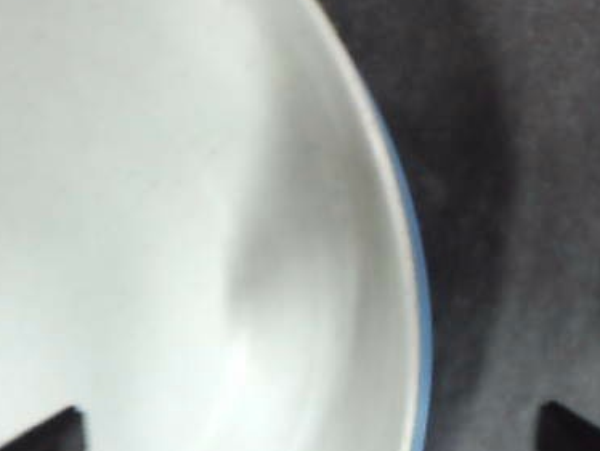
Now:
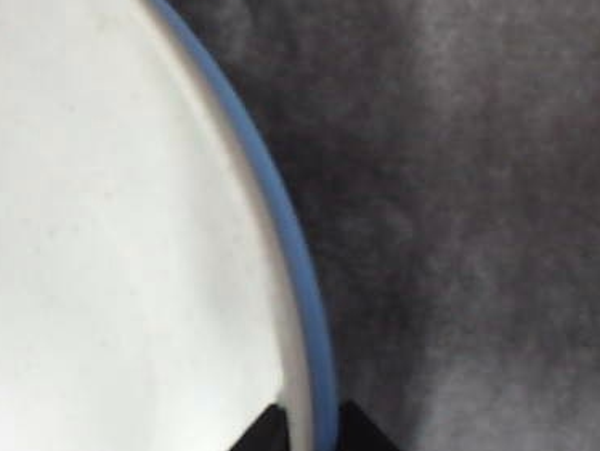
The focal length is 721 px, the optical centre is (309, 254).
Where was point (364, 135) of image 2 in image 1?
[407, 107]
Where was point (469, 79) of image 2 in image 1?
[501, 60]
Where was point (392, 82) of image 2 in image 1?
[433, 61]
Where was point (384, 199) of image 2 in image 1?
[422, 163]
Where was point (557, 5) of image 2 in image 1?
out of view
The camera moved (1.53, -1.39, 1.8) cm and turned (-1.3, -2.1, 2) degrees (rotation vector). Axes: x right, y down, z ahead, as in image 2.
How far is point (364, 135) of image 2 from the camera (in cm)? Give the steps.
In image 1: (407, 107)
Lens distortion: small
With the camera's turn undone = (407, 107) rotated by (1.3, 2.1, -2) degrees = (429, 85)
Parallax in x = 429 - 364 = 65 px
Pixels from centre = 429 - 309 = 120 px
Depth = (focal length * move right - pixels from centre * move ahead) / parallax = (721 * 1.53 - 120 * 1.8) / 65 = (1103.13 - 216) / 65 = 887.13 / 65 = 13.6 cm
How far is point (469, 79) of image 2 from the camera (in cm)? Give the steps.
In image 1: (501, 60)
Lens distortion: small
With the camera's turn undone = (501, 60) rotated by (1.3, 2.1, -2) degrees = (524, 33)
Parallax in x = 524 - 469 = 55 px
Pixels from centre = 524 - 309 = 215 px
Depth = (focal length * move right - pixels from centre * move ahead) / parallax = (721 * 1.53 - 215 * 1.8) / 55 = (1103.13 - 387) / 55 = 716.13 / 55 = 13.0 cm
